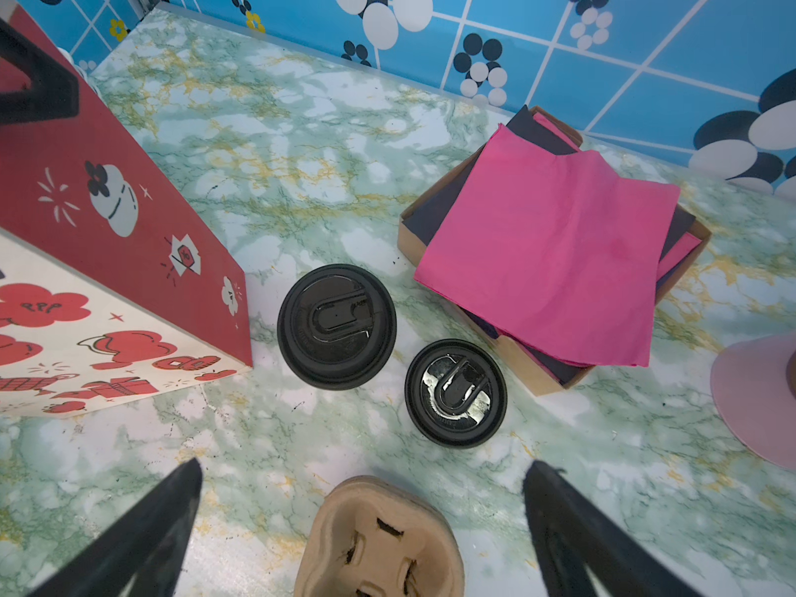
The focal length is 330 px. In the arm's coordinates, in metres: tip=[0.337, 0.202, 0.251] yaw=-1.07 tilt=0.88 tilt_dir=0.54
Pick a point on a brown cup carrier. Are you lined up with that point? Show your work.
Brown cup carrier: pixel (381, 544)
Going straight down, the gripper lands at: (370, 454)
Offset right in the picture ≈ 0.007 m
Offset up in the picture ≈ -0.058 m
Picture right, in the arm's axes = (cos(yaw), sin(yaw)) = (cos(-1.07), sin(-1.07)) = (0.480, -0.877)
Picture up, in the arm's axes = (-sin(yaw), cos(yaw)) = (0.877, 0.480)
Move = offset right × picture right + offset up × picture up = 0.007 × (0.480, -0.877) + (-0.058) × (0.877, 0.480) = (-0.048, -0.034) m
Goal = tip + move = (0.337, 0.202) + (-0.048, -0.034) = (0.289, 0.168) m
Length of the move = √((-0.048)² + (-0.034)²) = 0.059 m
Lined up (within 0.02 m)? 0.059 ≥ 0.02, so no
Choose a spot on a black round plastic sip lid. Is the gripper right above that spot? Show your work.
Black round plastic sip lid: pixel (338, 314)
Going straight down, the gripper lands at: (370, 454)
Offset right in the picture ≈ -0.019 m
Offset up in the picture ≈ 0.087 m
Picture right, in the arm's axes = (cos(yaw), sin(yaw)) = (cos(-1.07), sin(-1.07)) = (0.480, -0.877)
Picture up, in the arm's axes = (-sin(yaw), cos(yaw)) = (0.877, 0.480)
Move = offset right × picture right + offset up × picture up = -0.019 × (0.480, -0.877) + 0.087 × (0.877, 0.480) = (0.067, 0.058) m
Goal = tip + move = (0.337, 0.202) + (0.067, 0.058) = (0.404, 0.260) m
Length of the move = √(0.067² + 0.058²) = 0.089 m
Lined up (within 0.02 m)? 0.089 ≥ 0.02, so no
